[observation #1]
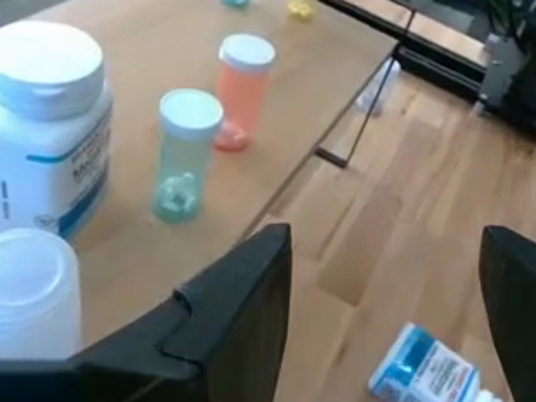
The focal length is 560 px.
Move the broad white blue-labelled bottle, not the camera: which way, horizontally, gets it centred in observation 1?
right
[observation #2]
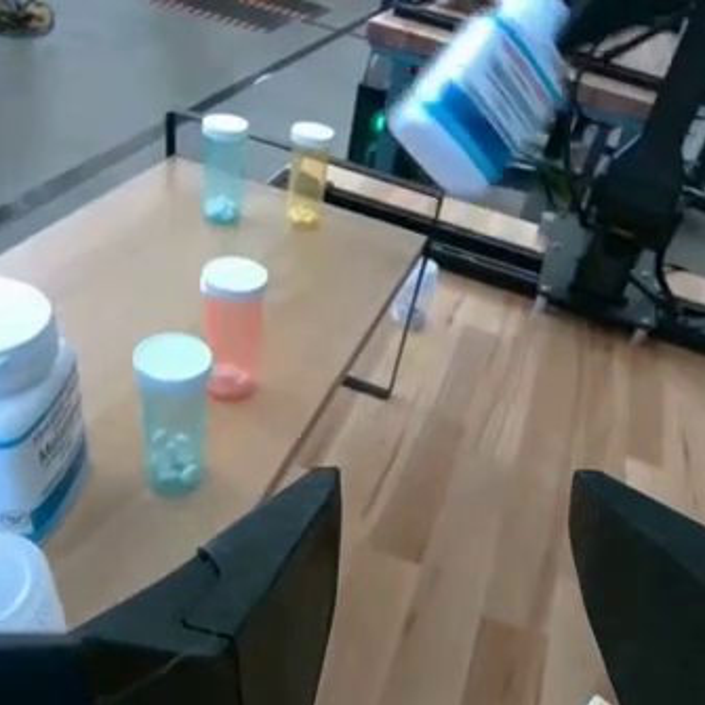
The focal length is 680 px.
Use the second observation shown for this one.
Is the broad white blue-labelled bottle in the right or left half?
right
